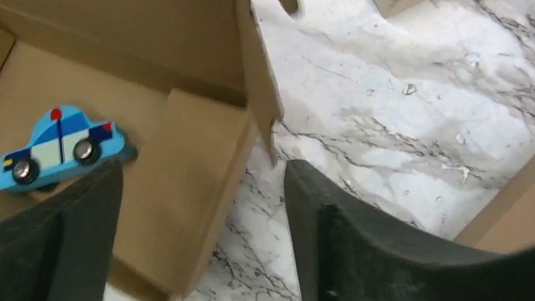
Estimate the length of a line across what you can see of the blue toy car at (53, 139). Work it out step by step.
Actual size ≈ 4.0 cm
Endpoints: (45, 115), (68, 177)
Size in the image = √((68 - 45)² + (177 - 115)²) = 66 px
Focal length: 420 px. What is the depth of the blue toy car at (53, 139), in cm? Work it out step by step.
Distance from the camera = focal length × actual size / size in the image = 420 × 4.0 / 66 = 25.5 cm
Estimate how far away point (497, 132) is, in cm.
25.1
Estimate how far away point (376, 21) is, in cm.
27.4
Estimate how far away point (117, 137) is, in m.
0.234
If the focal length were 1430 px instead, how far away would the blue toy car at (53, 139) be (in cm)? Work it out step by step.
Distance from the camera = focal length × actual size / size in the image = 1430 × 4.0 / 66 = 86.7 cm
